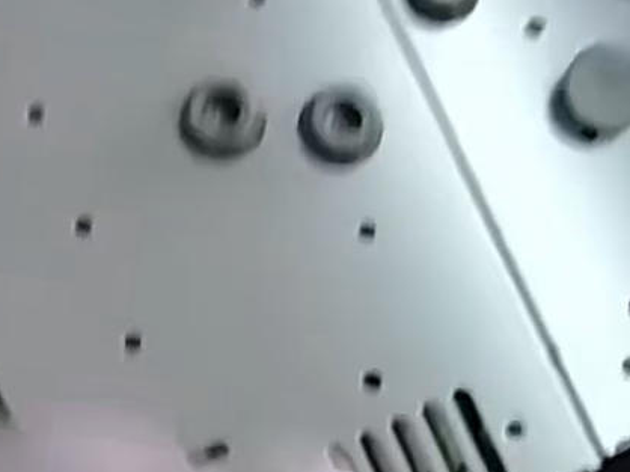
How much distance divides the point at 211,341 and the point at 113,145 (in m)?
0.065

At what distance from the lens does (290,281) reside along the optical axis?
332 mm

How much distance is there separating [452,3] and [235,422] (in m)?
0.141

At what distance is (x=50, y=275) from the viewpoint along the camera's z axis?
32.7cm

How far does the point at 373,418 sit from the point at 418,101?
9.6 cm

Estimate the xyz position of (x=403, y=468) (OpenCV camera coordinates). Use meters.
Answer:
(0.025, 0.067, 0.324)

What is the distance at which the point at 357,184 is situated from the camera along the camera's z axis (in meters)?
0.335

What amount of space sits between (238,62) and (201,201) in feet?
0.144

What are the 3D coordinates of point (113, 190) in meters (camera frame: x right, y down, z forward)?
(-0.059, -0.013, 0.332)

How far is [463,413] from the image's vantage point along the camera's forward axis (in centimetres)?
32.7

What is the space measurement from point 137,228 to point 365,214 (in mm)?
67

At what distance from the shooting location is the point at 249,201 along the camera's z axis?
33.5 cm

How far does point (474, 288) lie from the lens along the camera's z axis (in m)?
0.332

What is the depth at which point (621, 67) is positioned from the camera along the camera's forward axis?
1.075 feet

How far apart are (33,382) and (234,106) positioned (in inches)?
3.84

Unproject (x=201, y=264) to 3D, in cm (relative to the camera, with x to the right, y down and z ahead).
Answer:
(-3.3, 0.8, 33.2)

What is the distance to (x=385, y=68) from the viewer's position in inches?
13.41

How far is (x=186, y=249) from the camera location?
0.332 metres
